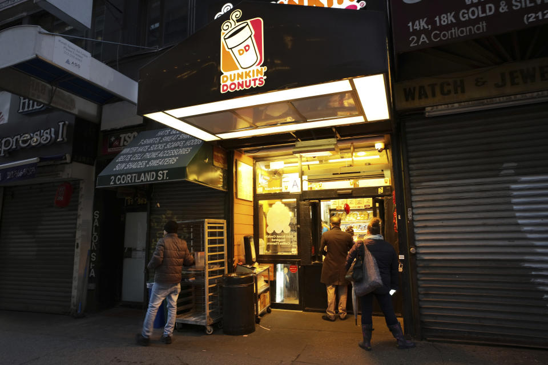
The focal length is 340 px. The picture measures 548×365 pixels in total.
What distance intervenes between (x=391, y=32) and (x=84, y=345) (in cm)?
679

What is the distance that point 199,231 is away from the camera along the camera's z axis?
7148 millimetres

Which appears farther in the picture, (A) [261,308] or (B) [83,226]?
(B) [83,226]

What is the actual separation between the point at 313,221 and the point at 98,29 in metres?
8.42

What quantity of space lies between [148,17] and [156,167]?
5.34m

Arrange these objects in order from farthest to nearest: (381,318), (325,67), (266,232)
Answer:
(266,232) → (381,318) → (325,67)

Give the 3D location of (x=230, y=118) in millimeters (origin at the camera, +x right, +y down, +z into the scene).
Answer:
(-687, -1014, 5340)

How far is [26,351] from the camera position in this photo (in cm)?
515

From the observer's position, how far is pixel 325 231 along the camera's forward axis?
7055mm

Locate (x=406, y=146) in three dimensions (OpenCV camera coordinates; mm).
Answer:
(2170, -595, 5504)

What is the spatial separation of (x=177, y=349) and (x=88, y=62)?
5.54 metres

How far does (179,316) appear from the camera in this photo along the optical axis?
6074mm

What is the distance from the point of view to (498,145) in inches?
198

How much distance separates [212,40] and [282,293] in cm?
520

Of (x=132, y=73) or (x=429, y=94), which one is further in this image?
(x=132, y=73)

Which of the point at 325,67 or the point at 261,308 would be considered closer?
the point at 325,67

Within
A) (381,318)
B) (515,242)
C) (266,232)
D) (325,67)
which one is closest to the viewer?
(325,67)

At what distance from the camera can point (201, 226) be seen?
7113 millimetres

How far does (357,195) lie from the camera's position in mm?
6918

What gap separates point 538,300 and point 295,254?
413cm

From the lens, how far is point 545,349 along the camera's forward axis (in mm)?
4465

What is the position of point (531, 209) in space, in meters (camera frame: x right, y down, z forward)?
(3.67, 0.38, 4.77)

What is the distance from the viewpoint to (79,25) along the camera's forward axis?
693cm
